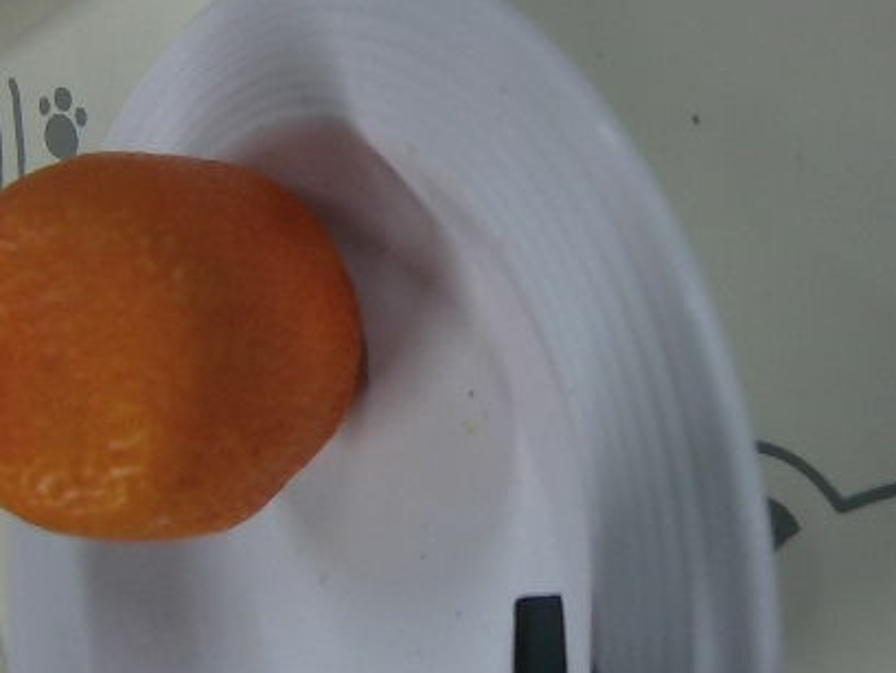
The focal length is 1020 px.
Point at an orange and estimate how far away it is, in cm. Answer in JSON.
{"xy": [139, 329], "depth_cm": 15.4}
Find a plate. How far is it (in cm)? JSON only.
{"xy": [548, 432], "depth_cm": 18.6}
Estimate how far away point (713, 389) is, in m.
0.115
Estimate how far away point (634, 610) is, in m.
0.120
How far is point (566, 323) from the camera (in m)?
0.129
